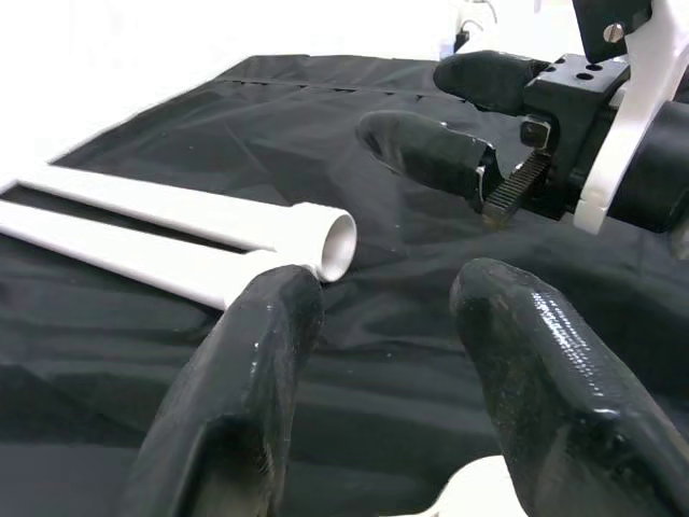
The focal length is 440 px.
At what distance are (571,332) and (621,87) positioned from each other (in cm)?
13.6

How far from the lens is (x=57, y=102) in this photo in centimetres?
42.8

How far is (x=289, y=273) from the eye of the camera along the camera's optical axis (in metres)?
0.09

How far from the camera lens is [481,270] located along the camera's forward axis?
0.286ft

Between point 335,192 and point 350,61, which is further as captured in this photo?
point 350,61

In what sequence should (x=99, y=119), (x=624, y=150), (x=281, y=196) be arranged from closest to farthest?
1. (x=624, y=150)
2. (x=281, y=196)
3. (x=99, y=119)

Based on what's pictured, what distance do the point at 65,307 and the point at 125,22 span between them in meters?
0.35

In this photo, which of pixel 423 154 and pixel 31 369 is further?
pixel 31 369

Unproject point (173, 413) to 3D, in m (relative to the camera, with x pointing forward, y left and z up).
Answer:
(0.058, 0.023, -0.021)

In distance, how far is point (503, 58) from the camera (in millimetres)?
202

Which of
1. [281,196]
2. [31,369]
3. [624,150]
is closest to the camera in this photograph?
[624,150]

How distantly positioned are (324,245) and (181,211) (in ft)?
0.37

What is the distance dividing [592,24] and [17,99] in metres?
0.47

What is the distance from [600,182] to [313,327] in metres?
0.12

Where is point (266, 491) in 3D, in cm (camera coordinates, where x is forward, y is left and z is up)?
(6.5, 1.2, -3.5)

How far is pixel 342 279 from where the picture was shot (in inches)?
11.27

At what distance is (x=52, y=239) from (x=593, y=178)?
1.130 ft

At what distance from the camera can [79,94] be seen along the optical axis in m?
0.44

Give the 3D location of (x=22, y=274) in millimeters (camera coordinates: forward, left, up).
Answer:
(306, 232, -12)

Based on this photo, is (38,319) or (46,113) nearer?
(38,319)

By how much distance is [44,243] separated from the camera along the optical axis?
1.055 ft

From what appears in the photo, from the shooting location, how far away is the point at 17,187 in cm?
40.8

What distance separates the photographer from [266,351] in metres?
0.06
